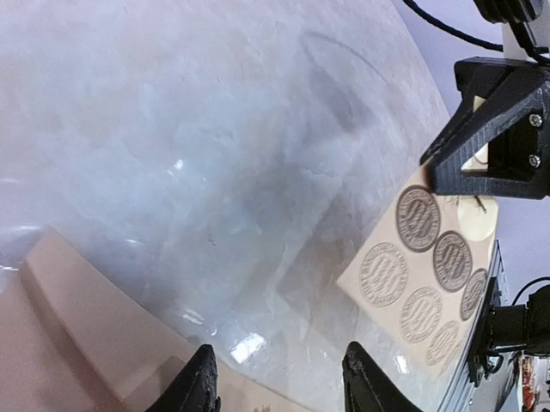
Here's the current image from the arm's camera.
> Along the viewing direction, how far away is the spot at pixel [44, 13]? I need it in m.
about 0.091m
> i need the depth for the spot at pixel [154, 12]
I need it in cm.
about 12.9cm
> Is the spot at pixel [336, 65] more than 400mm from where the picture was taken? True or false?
false
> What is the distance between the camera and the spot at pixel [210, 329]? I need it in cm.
about 11.9cm
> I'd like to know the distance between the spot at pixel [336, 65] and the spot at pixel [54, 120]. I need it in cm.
about 20.7cm
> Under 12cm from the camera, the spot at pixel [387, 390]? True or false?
true
